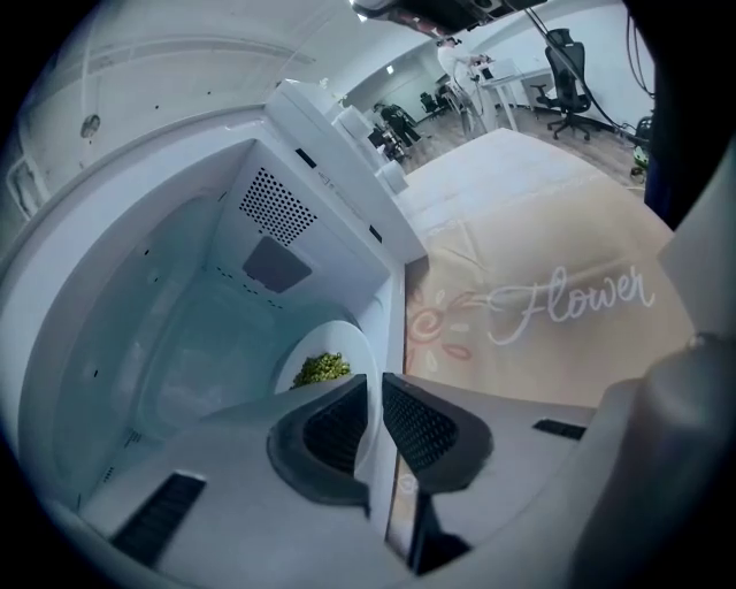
I'd like the distance from the camera to pixel (x=288, y=288). Tell me briefly. -> Depth: 24.1 cm.
I'd like the distance from the camera to pixel (x=487, y=389). Tell me briefly. -> Depth: 11.4 cm.
I'd like the distance from the camera to pixel (x=244, y=194). Tell me briefly. -> Depth: 12.7 cm.
I'd like the distance from the camera to pixel (x=339, y=209). Tell me briefly. -> Depth: 14.6 cm.
I'd like the distance from the camera to pixel (x=424, y=446). Tell me briefly. -> Depth: 6.5 cm.
I'd like the distance from the camera to pixel (x=265, y=167). Tell me briefly. -> Depth: 10.7 cm.
what depth is pixel (x=530, y=268) at
Tell me briefly. -> 13.5 cm.
